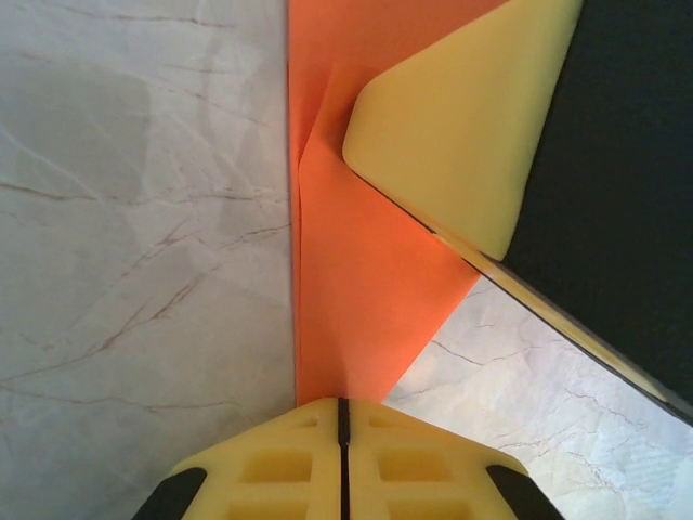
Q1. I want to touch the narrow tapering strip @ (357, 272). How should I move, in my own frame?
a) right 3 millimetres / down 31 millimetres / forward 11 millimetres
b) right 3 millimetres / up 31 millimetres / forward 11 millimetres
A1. b

